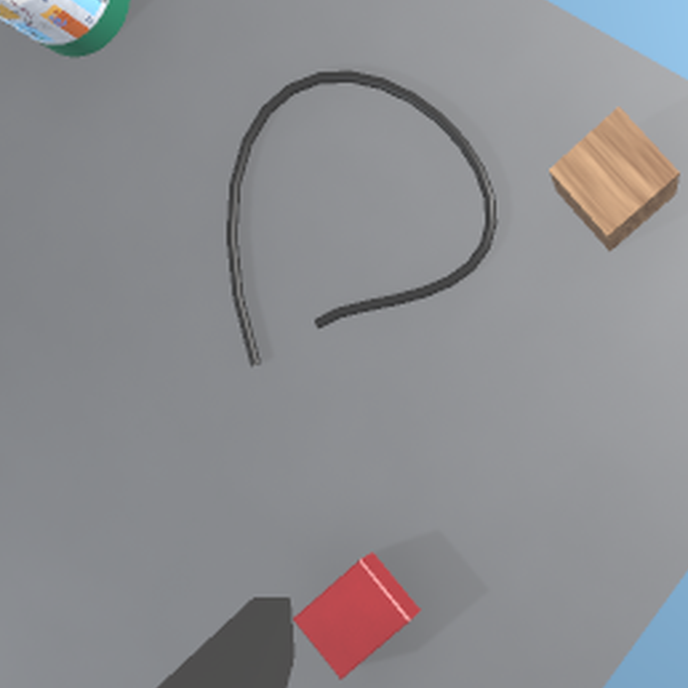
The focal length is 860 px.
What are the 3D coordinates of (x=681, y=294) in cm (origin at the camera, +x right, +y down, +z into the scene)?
(13.8, -2.0, 34.4)

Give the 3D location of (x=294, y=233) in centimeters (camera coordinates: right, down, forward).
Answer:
(-2.1, -4.9, 40.2)

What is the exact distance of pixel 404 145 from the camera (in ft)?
1.272

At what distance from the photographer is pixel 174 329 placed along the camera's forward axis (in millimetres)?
418

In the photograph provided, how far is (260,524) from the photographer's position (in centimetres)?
39.8

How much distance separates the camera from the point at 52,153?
44.6 centimetres

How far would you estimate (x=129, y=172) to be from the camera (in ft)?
1.415

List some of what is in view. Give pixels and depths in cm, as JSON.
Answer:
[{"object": "block", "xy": [614, 180], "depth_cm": 32.3}]

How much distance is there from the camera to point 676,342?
13.53 inches

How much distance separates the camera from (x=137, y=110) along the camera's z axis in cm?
43.2

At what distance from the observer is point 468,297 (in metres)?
0.374
